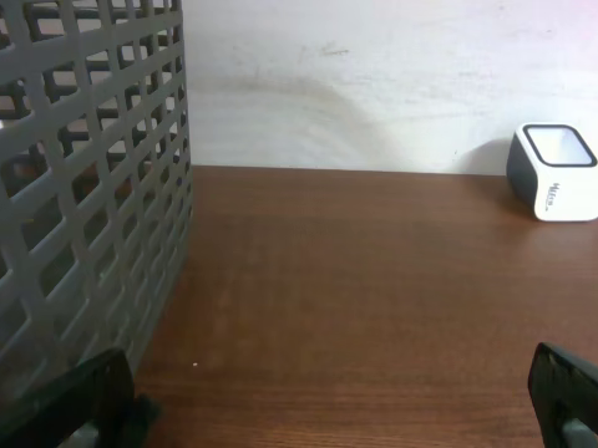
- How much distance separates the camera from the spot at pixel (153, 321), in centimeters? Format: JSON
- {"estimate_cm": 33.5}
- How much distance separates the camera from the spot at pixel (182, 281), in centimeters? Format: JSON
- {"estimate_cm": 39.8}
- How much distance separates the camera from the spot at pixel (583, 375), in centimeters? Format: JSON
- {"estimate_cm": 7.1}
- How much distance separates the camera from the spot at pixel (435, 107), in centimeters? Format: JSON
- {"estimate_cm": 55.9}
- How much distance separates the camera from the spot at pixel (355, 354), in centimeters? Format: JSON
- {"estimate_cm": 31.2}
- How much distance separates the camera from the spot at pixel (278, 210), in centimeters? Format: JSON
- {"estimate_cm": 51.4}
